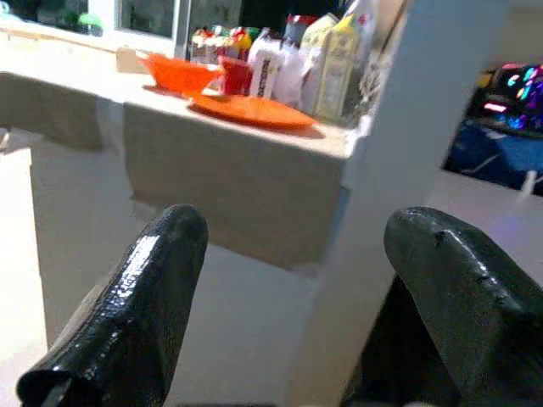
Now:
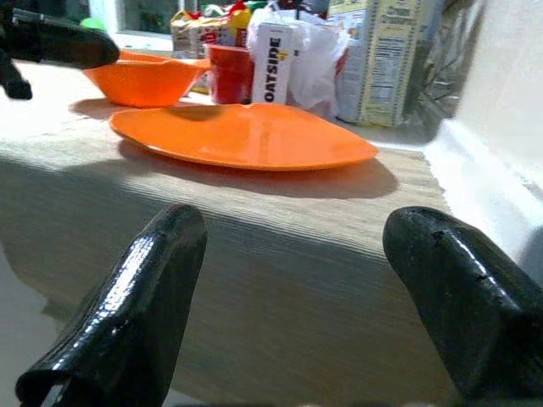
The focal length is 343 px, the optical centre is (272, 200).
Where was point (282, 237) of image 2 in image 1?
[274, 143]
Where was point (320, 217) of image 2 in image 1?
[289, 140]
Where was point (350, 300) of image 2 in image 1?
[299, 169]
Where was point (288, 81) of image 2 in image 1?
[273, 86]
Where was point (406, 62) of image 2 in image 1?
[345, 81]
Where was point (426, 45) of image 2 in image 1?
[359, 72]
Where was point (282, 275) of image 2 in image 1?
[273, 160]
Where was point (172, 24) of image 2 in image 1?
[193, 37]
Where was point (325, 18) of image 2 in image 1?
[298, 48]
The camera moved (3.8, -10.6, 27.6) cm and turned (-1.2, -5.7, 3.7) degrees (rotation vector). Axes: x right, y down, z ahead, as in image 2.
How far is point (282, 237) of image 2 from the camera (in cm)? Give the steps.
In image 1: (274, 143)
Lens distortion: small
Without the rotation = (274, 143) rotated by (1.2, 5.7, -3.7) degrees = (304, 134)
Disparity in y = 134 − 237 = -103 px
Pixels from centre = 134 − 200 = -66 px
Depth = (focal length × move down − pixels from centre × move ahead) ÷ disparity = (343 × (-10.6) − (-66) × 27.6) ÷ (-103) = (-3635.8 − (-1821.6)) ÷ (-103) = -1814.2 ÷ (-103) = 17.6 cm
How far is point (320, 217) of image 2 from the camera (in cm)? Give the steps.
In image 1: (289, 140)
Lens distortion: small
Without the rotation = (289, 140) rotated by (1.2, 5.7, -3.7) degrees = (319, 130)
Disparity in y = 130 − 217 = -87 px
Pixels from centre = 130 − 200 = -70 px
Depth = (focal length × move down − pixels from centre × move ahead) ÷ disparity = (343 × (-10.6) − (-70) × 27.6) ÷ (-87) = (-3635.8 − (-1932)) ÷ (-87) = -1703.8 ÷ (-87) = 19.6 cm
